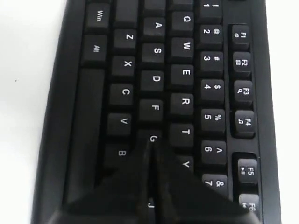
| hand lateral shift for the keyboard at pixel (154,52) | right by 0.2 cm |
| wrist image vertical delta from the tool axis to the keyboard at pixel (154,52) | up by 5.2 cm |
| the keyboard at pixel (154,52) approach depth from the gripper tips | 5.3 cm |
